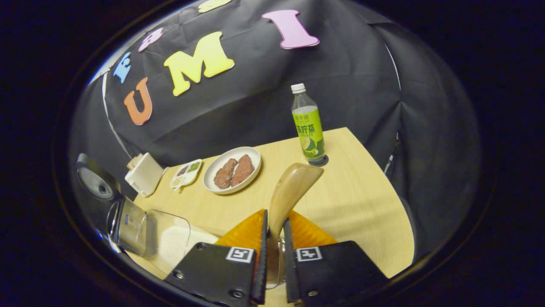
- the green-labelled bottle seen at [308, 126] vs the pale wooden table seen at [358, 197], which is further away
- the green-labelled bottle
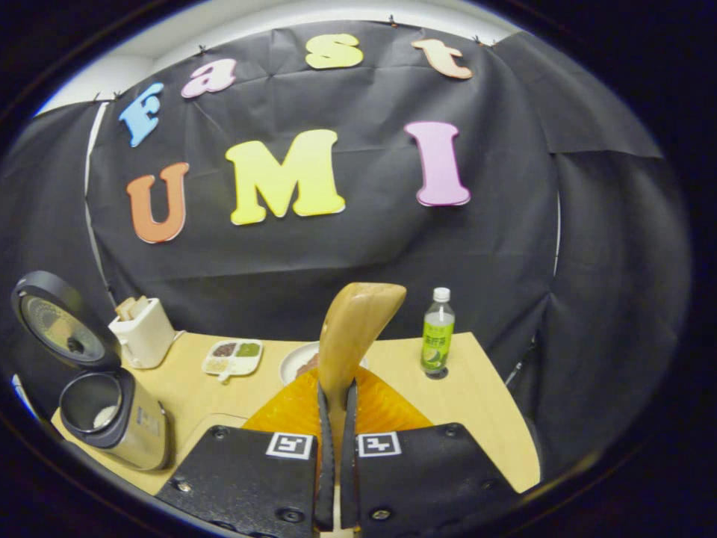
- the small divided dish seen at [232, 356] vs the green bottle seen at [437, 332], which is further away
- the small divided dish
